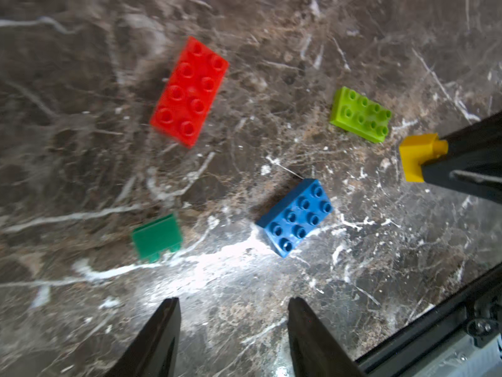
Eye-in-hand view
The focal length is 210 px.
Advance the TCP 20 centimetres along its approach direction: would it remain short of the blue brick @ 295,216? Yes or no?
no
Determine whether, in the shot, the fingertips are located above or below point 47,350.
above
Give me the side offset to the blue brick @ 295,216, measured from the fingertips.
5.1 centimetres to the right
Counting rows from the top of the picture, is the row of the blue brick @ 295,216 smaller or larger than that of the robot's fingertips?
smaller
